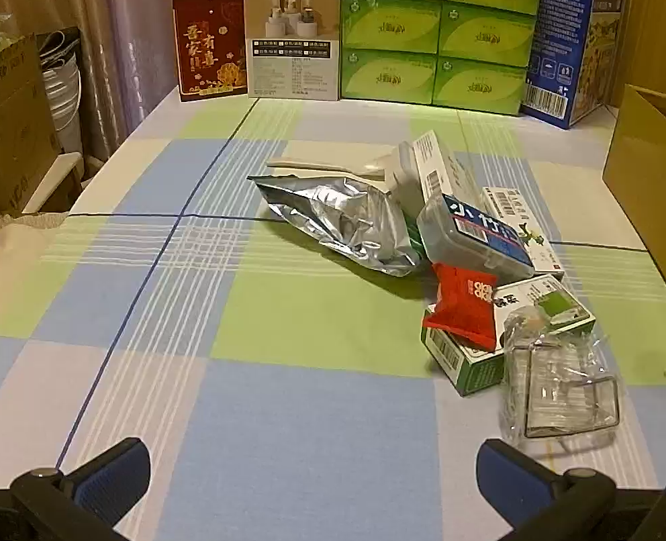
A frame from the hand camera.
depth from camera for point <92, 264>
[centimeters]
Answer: 40.0
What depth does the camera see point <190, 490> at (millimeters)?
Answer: 243
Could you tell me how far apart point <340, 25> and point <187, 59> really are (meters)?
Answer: 0.216
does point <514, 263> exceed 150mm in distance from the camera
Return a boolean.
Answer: true
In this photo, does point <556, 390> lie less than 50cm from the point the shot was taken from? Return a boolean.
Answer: true
